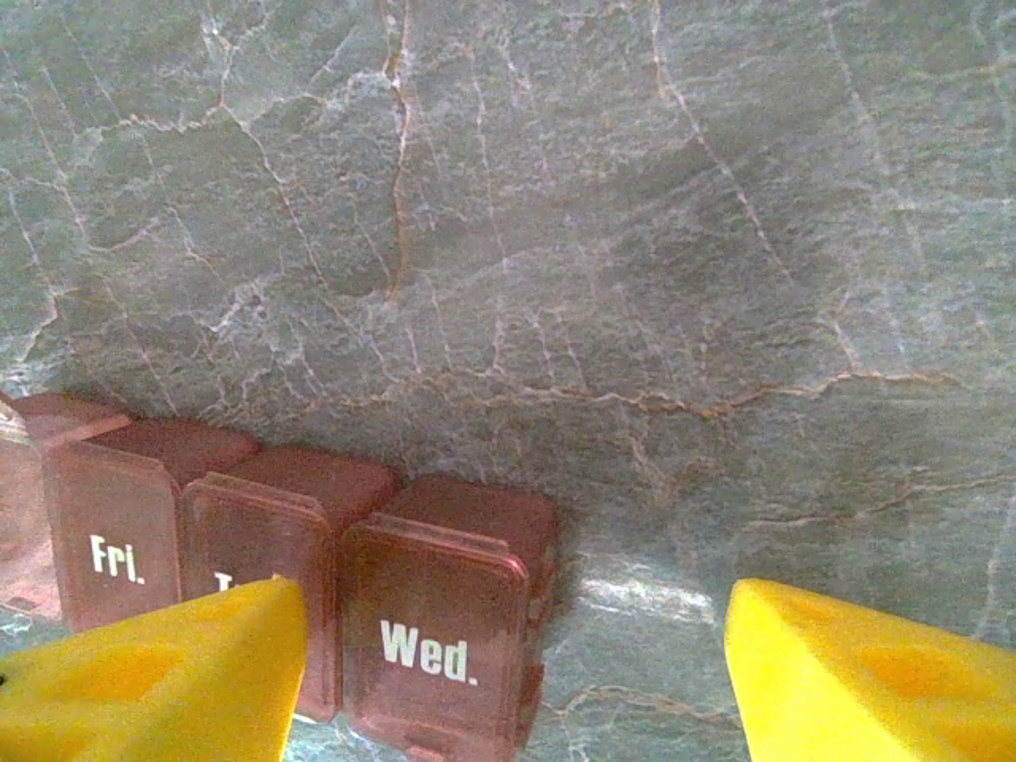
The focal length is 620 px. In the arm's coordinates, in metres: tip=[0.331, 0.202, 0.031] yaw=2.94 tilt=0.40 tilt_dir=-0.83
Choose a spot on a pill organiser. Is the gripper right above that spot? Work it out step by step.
Pill organiser: at (445, 588)
Spot straight below the gripper: (516, 609)
Offset right in the image: about -0.008 m
Offset up in the image: about 0.008 m
Image right, in the arm's axes = (cos(yaw), sin(yaw)) = (cos(2.94), sin(2.94)) = (-0.980, 0.200)
Image up, in the arm's axes = (-sin(yaw), cos(yaw)) = (-0.200, -0.980)
Move = offset right * image right + offset up * image up = -0.008 * (-0.980, 0.200) + 0.008 * (-0.200, -0.980) = (0.006, -0.009) m
New position = tip + move = (0.331, 0.202) + (0.006, -0.009) = (0.337, 0.193) m
Length of the move = sqrt(0.006^2 + (-0.009)^2) = 0.011 m
Lined up (within 0.02 m)? 0.011 < 0.02, so yes
